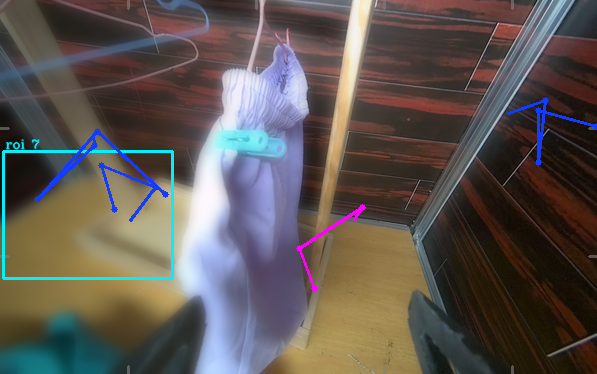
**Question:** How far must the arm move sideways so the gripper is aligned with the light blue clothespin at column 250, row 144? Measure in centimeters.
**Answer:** 3.9 centimeters left

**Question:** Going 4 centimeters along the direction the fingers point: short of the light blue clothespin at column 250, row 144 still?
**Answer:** yes

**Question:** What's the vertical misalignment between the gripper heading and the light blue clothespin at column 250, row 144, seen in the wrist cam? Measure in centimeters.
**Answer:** 4.5 centimeters up

